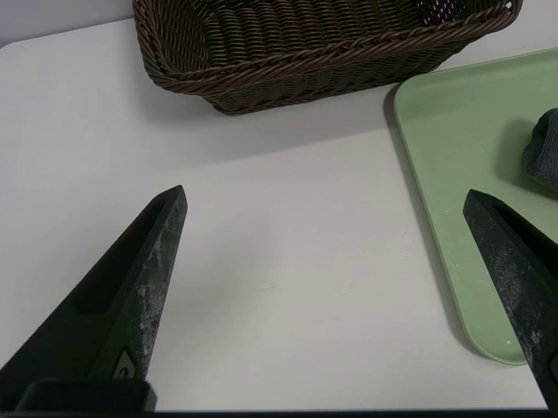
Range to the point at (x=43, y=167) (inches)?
15.4 in

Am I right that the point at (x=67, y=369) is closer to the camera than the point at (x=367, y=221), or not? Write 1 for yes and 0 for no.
1

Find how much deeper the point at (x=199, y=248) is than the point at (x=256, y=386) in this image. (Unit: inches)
1.8 in

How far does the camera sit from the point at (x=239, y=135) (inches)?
14.8 in

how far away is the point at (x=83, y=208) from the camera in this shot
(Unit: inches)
14.5 in

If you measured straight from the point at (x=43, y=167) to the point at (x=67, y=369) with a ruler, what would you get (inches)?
15.4 in

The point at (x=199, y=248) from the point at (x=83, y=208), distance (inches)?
5.0 in

